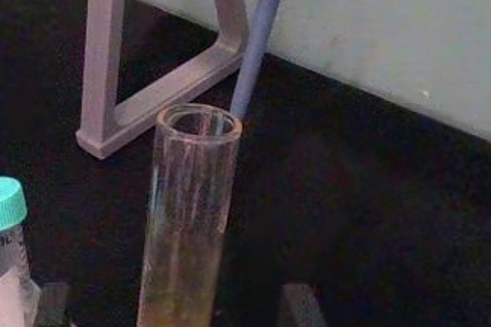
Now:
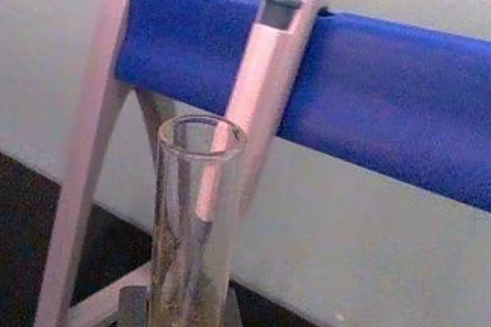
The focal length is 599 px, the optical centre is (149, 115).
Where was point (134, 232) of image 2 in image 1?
[183, 25]
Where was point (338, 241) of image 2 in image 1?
[424, 4]
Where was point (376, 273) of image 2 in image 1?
[471, 36]
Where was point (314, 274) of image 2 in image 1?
[393, 47]
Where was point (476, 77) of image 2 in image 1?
out of view
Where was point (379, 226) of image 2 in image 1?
out of view
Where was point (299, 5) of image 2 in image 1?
out of view
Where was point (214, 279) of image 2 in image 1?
on the gripper
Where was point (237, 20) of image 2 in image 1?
out of view
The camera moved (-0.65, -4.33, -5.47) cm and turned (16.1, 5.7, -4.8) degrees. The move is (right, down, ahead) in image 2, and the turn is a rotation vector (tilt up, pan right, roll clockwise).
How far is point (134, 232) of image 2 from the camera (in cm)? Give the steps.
Same point in image 1: (183, 25)
Lens distortion: small
Corrected for the turn = (183, 25) rotated by (-16.1, -5.7, 4.8) degrees = (123, 195)
Disparity in y = 195 - 232 = -37 px
Pixels from centre = 195 - 115 = 80 px
Depth = (focal length * move down - pixels from centre * move ahead) / disparity = (599 * (-4.33) - 80 * (-5.47)) / (-37) = (-2593.67 - (-437.6)) / (-37) = -2156.07 / (-37) = 58.3 cm
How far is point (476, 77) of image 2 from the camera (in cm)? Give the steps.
Same point in image 1: out of view, so can't triangulate
Depth ≈ 24.6 cm
